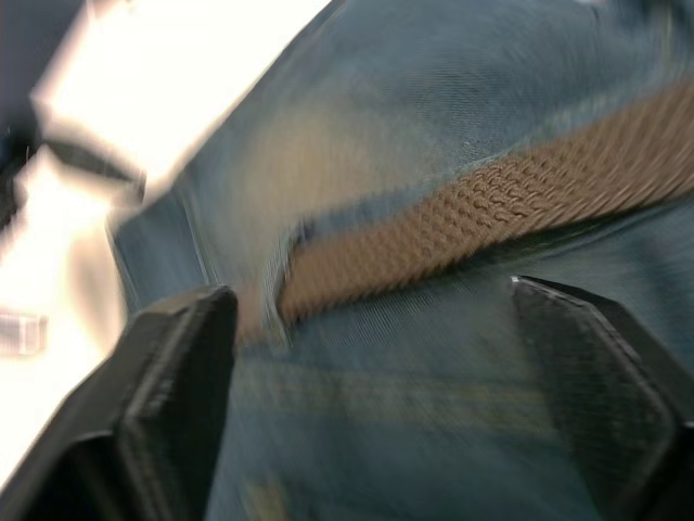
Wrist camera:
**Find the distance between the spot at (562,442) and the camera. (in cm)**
Somewhere near 9.1 centimetres.

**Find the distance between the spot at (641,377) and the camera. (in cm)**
Somewhere near 6.1 centimetres.

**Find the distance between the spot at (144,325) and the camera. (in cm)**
Somewhere near 7.1 centimetres.

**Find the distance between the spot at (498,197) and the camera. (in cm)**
Somewhere near 11.7 centimetres.

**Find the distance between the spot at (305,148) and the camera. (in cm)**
Somewhere near 20.3 centimetres.

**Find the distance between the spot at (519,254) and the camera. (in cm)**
Somewhere near 10.9 centimetres.

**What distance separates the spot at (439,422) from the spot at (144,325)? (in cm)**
The distance is about 7.9 centimetres.

